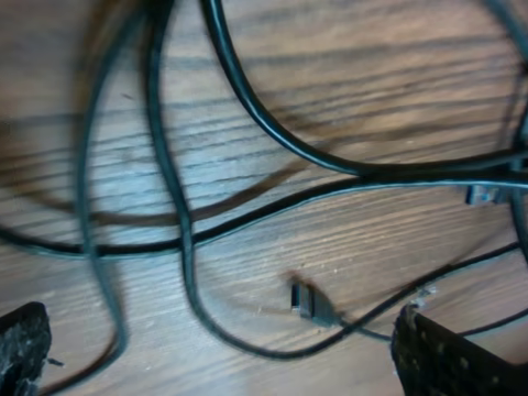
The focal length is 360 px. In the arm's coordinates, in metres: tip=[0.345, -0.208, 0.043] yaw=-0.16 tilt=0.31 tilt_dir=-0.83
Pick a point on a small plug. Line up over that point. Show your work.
Small plug: pixel (310, 303)
Going straight down, the gripper lands at: (191, 211)
Offset right in the image ≈ 0.059 m
Offset up in the image ≈ -0.072 m
Image right, in the arm's axes = (cos(yaw), sin(yaw)) = (cos(-0.16), sin(-0.16)) = (0.987, -0.159)
Image up, in the arm's axes = (-sin(yaw), cos(yaw)) = (0.159, 0.987)
Move = offset right × image right + offset up × image up = 0.059 × (0.987, -0.159) + (-0.072) × (0.159, 0.987) = (0.047, -0.080) m
Target = tip + move = (0.345, -0.208) + (0.047, -0.080) = (0.392, -0.288) m
Length of the move = √(0.047² + (-0.080)²) = 0.093 m
Already lined up (within 0.02 m)? 0.093 ≥ 0.02, so no
